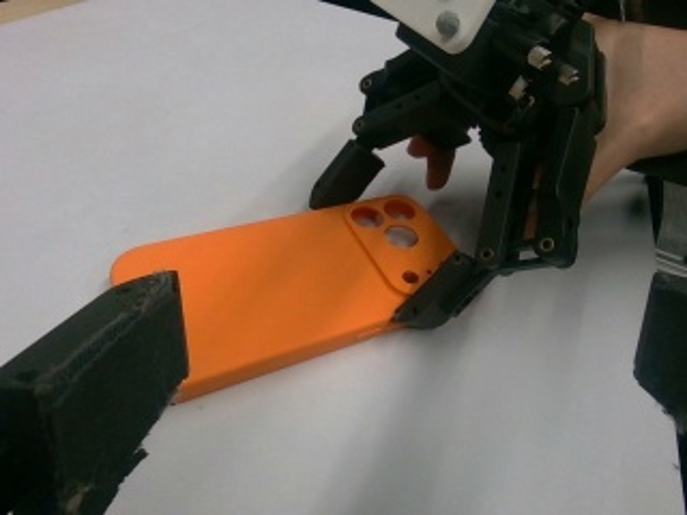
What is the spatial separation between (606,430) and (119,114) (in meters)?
0.319

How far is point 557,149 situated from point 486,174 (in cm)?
13.9

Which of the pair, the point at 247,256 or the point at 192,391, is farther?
the point at 247,256

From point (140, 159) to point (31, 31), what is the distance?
200 mm

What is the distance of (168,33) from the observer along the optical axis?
0.399 meters

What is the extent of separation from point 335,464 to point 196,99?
265 millimetres

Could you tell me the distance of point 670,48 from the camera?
7.91 inches

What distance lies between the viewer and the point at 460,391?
0.610 feet

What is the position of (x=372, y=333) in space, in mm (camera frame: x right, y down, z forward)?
(12, 32, 195)

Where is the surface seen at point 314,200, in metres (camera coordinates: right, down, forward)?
(-0.014, -0.029, 0.237)

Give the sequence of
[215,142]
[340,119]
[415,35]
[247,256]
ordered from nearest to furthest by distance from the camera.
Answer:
[415,35] → [247,256] → [215,142] → [340,119]

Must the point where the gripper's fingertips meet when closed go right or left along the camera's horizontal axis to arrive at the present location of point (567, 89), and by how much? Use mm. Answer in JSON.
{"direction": "right", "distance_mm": 64}

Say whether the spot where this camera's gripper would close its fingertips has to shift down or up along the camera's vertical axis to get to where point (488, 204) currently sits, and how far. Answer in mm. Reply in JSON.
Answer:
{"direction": "up", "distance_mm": 28}

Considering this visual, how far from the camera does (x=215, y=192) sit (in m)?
0.258

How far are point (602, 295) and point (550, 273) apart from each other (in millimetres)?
28

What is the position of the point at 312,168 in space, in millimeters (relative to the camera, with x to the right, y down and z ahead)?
(-18, -54, 284)

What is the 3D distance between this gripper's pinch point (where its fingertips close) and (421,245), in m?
0.112

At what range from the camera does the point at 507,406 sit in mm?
183

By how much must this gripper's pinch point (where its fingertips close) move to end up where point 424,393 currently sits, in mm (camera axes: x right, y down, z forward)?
(16, 47, 71)

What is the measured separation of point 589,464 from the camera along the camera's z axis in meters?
0.169

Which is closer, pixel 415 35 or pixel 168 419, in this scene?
pixel 168 419

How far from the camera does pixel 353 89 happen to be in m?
0.366

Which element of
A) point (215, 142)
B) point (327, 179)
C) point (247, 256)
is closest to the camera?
point (247, 256)

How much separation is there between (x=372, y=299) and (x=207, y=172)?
0.434ft

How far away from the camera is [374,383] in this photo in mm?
185

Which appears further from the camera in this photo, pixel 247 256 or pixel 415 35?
pixel 247 256

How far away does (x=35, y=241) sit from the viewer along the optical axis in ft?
0.717
